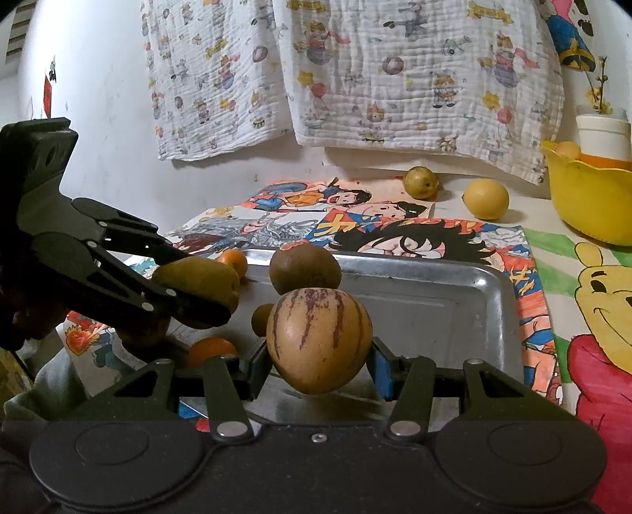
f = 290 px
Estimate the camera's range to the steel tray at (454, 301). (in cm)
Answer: 21.5
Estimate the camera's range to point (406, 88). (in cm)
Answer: 39.1
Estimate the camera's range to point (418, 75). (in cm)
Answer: 37.0
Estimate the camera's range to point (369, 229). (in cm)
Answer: 37.0
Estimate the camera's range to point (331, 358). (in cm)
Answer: 11.0
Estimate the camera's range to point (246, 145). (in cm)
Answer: 59.0
